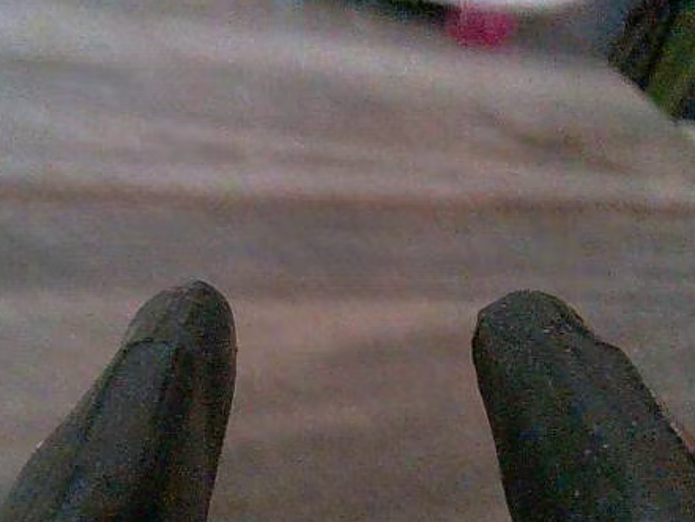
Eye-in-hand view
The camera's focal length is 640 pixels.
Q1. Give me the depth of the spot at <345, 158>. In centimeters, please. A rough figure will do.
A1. 21 centimeters

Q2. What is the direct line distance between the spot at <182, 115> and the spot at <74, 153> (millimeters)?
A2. 41 millimeters

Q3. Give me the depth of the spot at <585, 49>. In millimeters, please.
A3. 374 millimeters

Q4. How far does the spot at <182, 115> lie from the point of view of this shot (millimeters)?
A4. 201 millimeters

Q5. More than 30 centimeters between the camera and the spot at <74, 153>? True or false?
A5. False

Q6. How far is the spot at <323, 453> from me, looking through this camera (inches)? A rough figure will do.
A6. 5 inches

